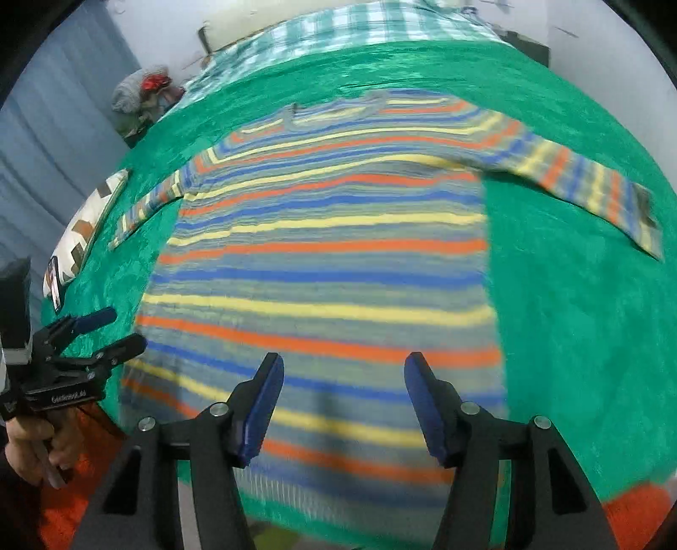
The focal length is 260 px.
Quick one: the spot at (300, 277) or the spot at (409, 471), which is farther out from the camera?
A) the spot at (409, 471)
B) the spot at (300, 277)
B

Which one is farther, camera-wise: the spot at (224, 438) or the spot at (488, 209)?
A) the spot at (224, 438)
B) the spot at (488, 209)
B

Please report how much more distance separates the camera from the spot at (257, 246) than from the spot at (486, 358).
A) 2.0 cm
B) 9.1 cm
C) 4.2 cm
B

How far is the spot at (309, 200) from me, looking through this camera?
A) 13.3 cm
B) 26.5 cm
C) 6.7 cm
B

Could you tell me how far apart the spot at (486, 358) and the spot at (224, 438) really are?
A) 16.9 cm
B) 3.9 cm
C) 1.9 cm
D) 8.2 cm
A

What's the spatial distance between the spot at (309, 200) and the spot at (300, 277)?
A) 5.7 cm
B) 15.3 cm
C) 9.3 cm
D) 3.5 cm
C

